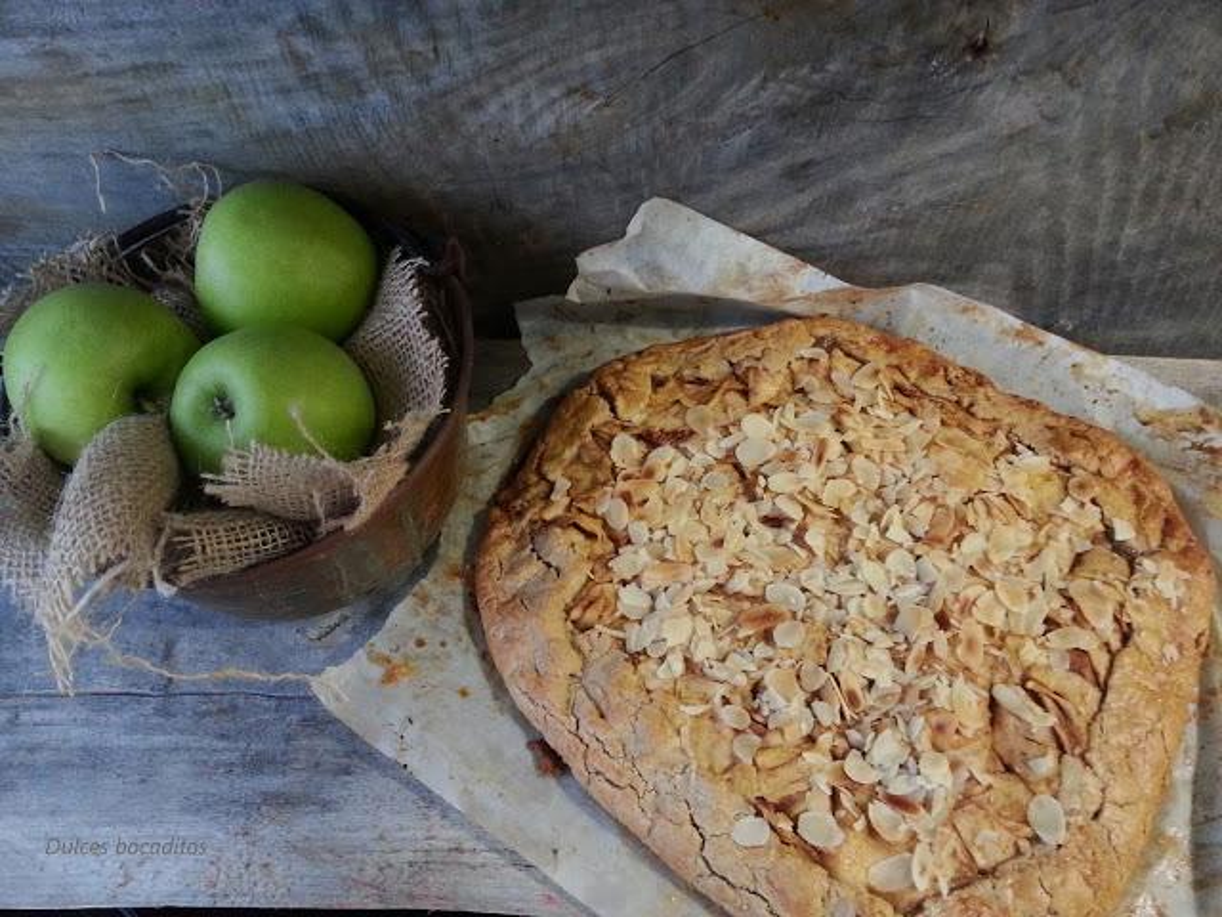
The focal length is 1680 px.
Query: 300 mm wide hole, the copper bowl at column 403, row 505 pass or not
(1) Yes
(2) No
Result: (1)
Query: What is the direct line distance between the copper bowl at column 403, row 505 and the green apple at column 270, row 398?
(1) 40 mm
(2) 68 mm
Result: (2)
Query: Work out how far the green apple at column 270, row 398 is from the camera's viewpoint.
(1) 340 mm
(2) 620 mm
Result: (2)
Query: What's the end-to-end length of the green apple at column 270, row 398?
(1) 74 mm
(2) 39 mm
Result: (1)
